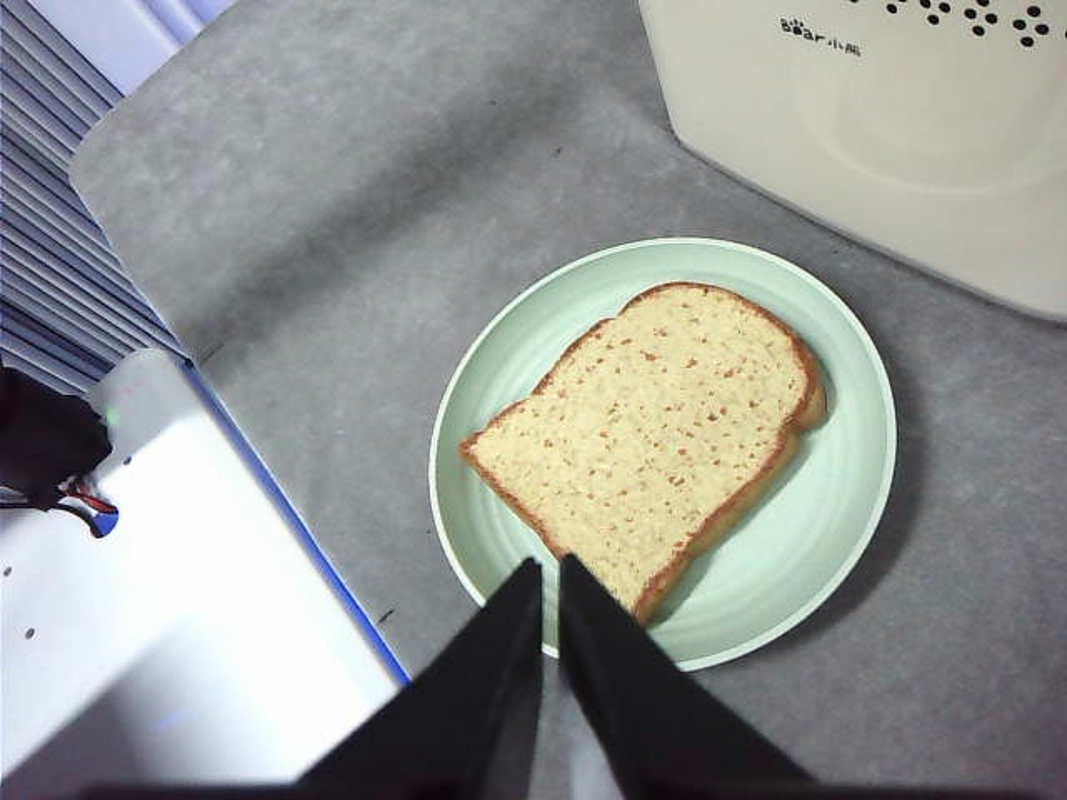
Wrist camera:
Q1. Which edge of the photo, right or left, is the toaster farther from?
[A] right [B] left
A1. [B]

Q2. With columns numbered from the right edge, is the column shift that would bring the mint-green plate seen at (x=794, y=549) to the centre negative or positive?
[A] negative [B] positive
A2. [B]

